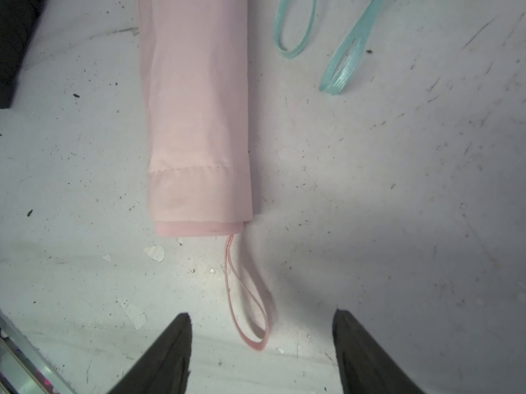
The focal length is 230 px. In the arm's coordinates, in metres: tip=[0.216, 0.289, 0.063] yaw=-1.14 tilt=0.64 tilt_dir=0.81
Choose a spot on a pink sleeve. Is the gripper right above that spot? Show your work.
Pink sleeve: at (196, 114)
Where the gripper would land: (283, 294)
Offset right in the image ≈ -0.043 m
Offset up in the image ≈ 0.098 m
Image right, in the arm's axes = (cos(yaw), sin(yaw)) = (cos(-1.14), sin(-1.14)) = (0.418, -0.909)
Image up, in the arm's axes = (-sin(yaw), cos(yaw)) = (0.909, 0.418)
Move = offset right · image right + offset up · image up = -0.043 · (0.418, -0.909) + 0.098 · (0.909, 0.418) = (0.071, 0.080) m
New position = tip + move = (0.216, 0.289) + (0.071, 0.080) = (0.287, 0.369) m
Distance to move = √(0.071² + 0.080²) = 0.107 m
Lined up (within 0.02 m)? 0.107 ≥ 0.02, so no
